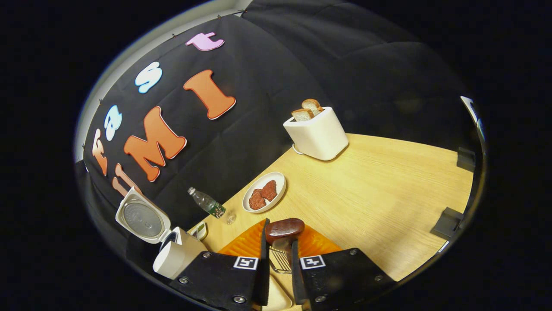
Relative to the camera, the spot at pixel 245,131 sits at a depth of 67 centimetres.
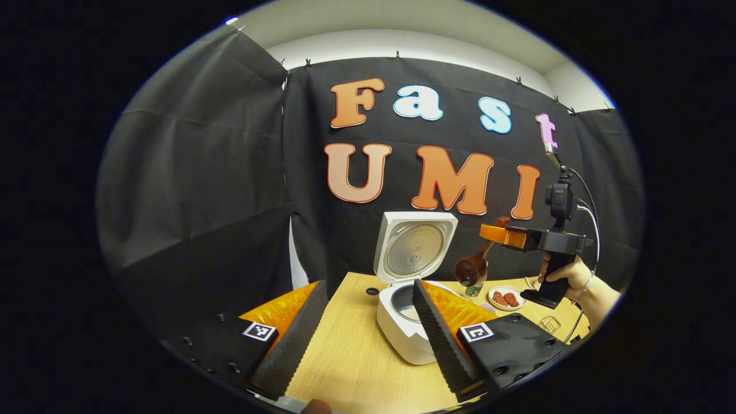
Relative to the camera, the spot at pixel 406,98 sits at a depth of 70 centimetres.
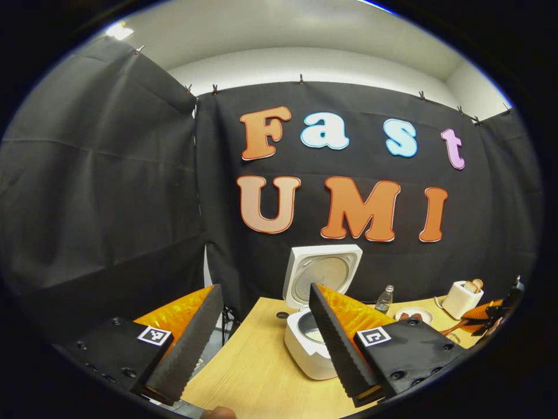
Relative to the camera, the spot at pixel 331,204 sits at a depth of 80 centimetres.
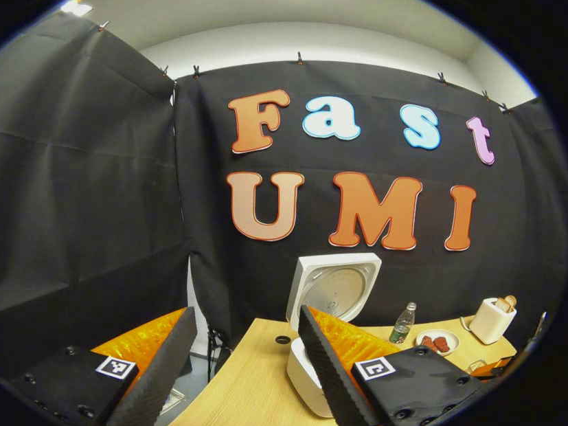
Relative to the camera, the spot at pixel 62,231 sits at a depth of 32 centimetres.
